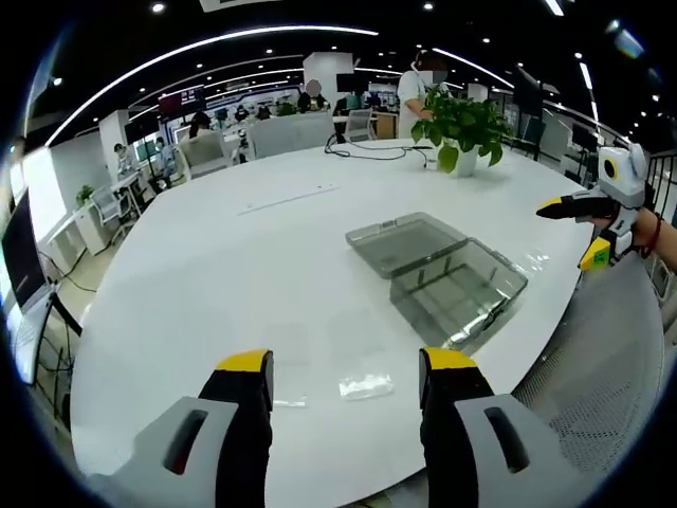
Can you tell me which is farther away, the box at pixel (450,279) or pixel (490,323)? The box at pixel (450,279).
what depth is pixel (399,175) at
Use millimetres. Around 662 millimetres.
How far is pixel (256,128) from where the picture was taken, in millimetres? Around 965 millimetres.
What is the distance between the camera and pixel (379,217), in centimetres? Around 45.0 centimetres.
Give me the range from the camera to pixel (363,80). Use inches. Around 119.0 inches.
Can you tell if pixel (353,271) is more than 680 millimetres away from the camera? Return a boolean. False
